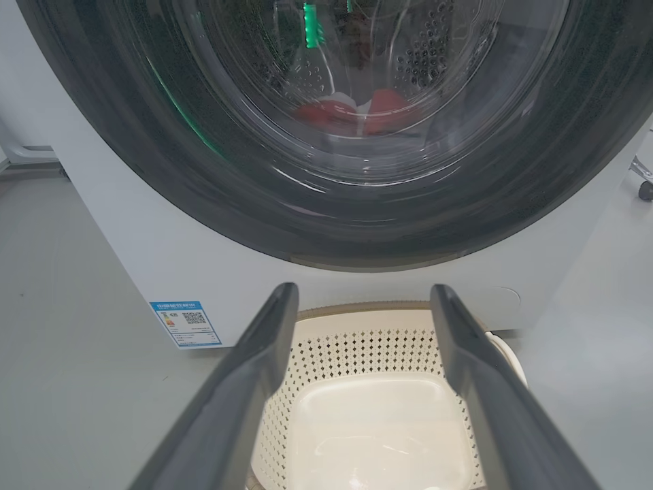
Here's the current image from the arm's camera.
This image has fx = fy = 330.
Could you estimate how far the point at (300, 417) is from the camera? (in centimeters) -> ~43.1 centimeters
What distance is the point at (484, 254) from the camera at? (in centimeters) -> ~38.1 centimeters
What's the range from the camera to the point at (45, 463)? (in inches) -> ~16.5 inches
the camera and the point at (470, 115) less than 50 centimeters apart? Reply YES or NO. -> YES
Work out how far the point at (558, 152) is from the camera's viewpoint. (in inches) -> ~10.4 inches
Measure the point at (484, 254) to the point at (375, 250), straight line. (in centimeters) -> ~15.1 centimeters
